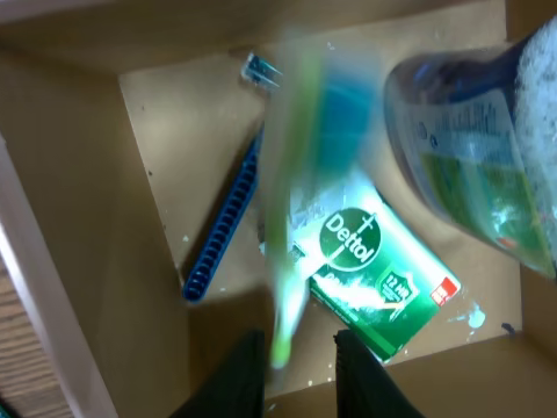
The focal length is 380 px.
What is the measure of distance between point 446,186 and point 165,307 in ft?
0.41

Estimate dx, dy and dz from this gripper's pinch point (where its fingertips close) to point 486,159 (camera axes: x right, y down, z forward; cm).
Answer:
(5.5, -4.8, 1.1)

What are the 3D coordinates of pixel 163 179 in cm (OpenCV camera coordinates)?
(-5.4, -1.4, 18.1)

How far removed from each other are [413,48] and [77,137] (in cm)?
14.4

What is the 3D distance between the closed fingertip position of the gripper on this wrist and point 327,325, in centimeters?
11.5

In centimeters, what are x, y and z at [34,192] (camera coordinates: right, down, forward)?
(-5.6, -0.4, 9.1)

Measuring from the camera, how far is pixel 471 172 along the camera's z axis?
0.12 meters

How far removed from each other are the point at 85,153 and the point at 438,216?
154 millimetres

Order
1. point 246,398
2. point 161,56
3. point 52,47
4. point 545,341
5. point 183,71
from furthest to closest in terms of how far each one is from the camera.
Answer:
point 545,341
point 183,71
point 161,56
point 52,47
point 246,398

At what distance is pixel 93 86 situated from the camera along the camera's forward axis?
5.55 inches

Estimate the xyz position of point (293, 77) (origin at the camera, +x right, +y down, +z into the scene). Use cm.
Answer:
(0.7, -6.0, 17.1)

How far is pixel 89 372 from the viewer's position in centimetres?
9.6

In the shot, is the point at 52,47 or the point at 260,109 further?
the point at 260,109

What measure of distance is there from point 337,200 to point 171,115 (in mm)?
84

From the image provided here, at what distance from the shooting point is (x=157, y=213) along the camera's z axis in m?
0.18

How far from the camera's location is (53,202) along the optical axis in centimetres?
9.8

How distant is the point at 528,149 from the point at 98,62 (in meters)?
0.14

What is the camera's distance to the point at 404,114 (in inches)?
6.07

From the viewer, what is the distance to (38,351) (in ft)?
0.65

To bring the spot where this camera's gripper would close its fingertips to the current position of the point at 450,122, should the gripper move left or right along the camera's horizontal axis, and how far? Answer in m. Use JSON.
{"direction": "right", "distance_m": 0.051}

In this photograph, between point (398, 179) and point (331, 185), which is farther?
point (398, 179)

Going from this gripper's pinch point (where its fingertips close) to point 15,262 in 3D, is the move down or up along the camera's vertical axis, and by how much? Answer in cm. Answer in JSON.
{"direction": "up", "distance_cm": 2.3}

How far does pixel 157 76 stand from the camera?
6.67 inches

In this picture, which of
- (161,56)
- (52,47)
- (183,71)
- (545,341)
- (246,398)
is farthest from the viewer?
(545,341)

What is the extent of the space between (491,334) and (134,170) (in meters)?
0.21

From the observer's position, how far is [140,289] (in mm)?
142

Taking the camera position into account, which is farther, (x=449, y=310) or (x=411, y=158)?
(x=449, y=310)
